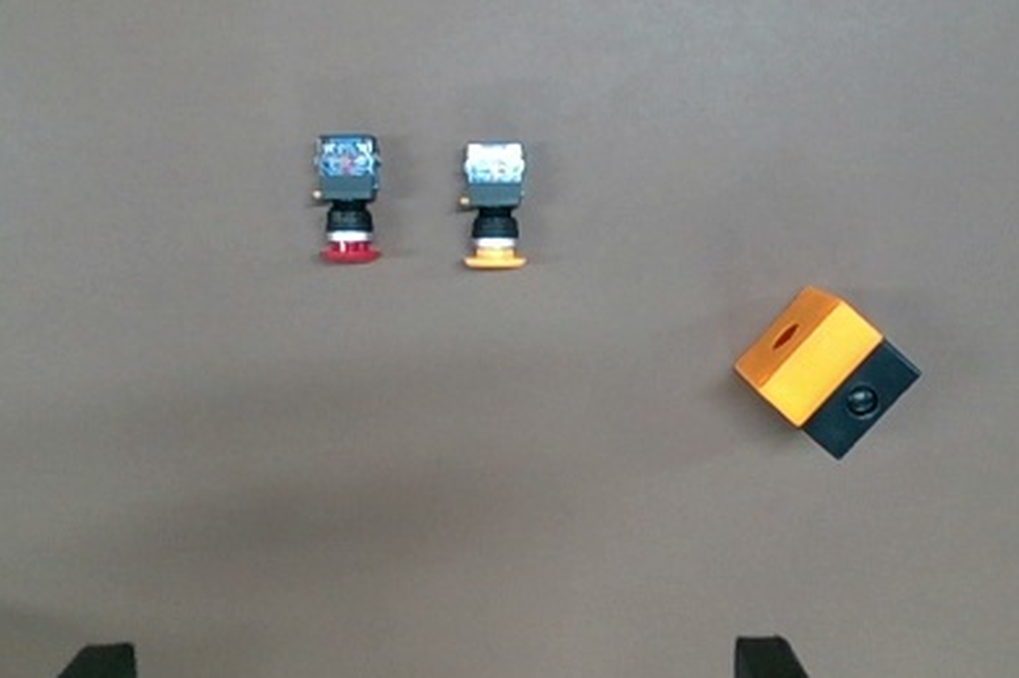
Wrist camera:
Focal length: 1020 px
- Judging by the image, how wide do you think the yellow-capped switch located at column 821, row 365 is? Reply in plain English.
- Somewhere near 3.3 in.
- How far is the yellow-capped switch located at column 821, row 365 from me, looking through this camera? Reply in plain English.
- About 23.1 in from the camera.
